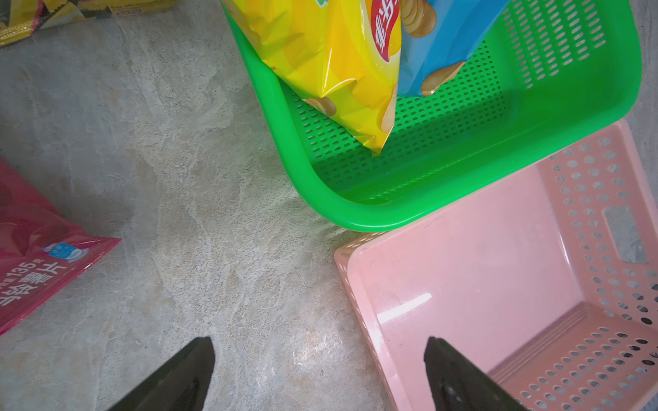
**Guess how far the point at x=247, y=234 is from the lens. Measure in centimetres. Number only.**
22.7

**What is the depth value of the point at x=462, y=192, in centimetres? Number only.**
16.6

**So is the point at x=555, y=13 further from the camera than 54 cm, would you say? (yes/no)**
No

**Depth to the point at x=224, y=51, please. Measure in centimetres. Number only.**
23.2

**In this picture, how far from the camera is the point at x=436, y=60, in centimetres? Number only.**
21.9

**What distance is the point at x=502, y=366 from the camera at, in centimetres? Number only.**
27.8

